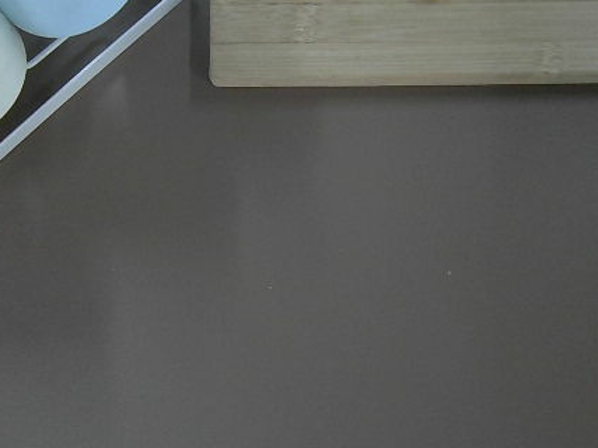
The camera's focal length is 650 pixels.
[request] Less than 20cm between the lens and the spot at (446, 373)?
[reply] no
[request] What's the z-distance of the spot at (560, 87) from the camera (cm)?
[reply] 37.1cm
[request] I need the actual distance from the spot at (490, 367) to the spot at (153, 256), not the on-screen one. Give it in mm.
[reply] 197mm
